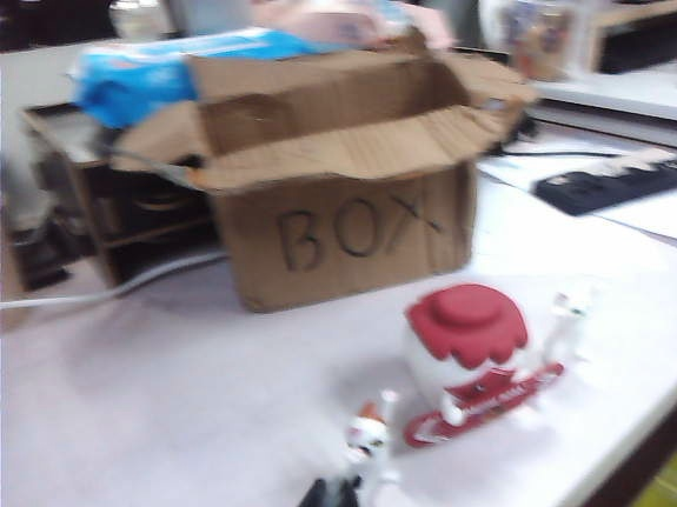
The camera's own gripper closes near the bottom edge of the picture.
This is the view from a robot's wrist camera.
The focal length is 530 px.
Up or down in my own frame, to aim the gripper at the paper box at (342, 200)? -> In gripper coordinates, pointing straight at the paper box at (342, 200) requires the gripper to move down.
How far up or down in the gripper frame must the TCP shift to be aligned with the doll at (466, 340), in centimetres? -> The gripper's vertical error to the doll at (466, 340), expressed in its own frame, is 7.2 centimeters down.
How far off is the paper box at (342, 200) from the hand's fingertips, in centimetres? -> Right now, the paper box at (342, 200) is 30.0 centimeters from the gripper tips.
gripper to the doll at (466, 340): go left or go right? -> Relative to the end effector, the doll at (466, 340) falls on the right.
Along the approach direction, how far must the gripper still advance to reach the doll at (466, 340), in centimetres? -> The approach depth from the fingertips to the doll at (466, 340) is about 15.1 centimeters.
